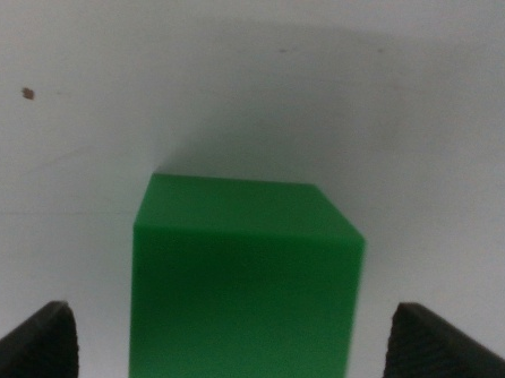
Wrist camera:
In its own frame, the gripper should go toward the green cube at (245, 289) by 0.3 cm to the right and 1.1 cm up.
The z-distance from the camera to the green cube at (245, 289) is 11.9 cm.
